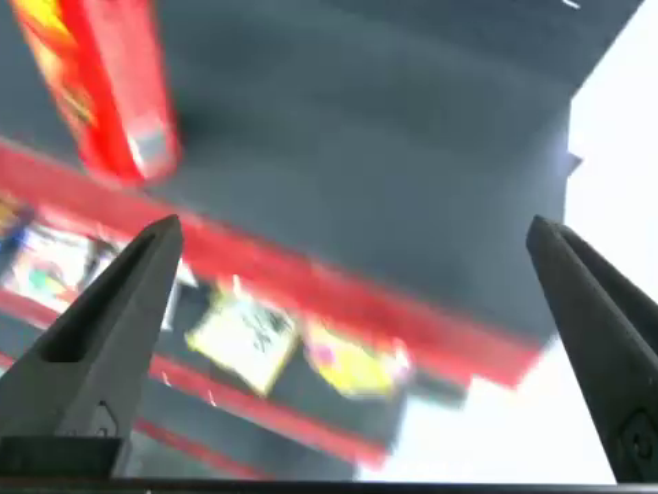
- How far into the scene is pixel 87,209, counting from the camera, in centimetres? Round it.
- That's 31 cm.
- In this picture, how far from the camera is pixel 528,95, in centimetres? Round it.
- Estimated at 42 cm.
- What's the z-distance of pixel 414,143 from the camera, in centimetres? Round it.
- Approximately 36 cm.
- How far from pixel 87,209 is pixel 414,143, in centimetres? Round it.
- Around 25 cm.
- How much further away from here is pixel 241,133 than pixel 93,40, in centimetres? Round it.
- My estimate is 14 cm.
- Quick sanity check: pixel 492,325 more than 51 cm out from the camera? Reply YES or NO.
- NO
